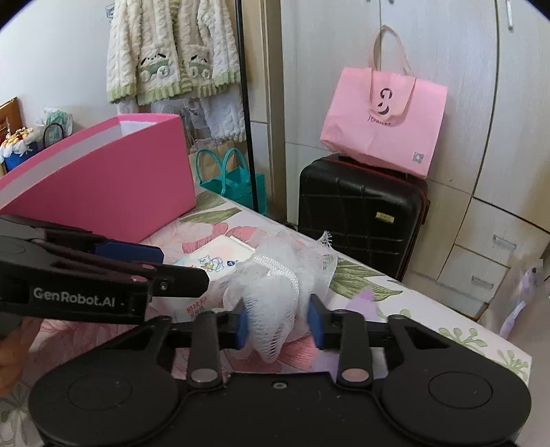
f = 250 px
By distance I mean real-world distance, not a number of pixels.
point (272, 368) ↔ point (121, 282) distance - 10.0 centimetres
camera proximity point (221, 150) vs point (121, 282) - point (121, 282)
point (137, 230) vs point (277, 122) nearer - point (137, 230)
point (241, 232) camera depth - 24.9 centimetres
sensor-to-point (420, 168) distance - 52.9 centimetres
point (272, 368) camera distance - 14.1 centimetres
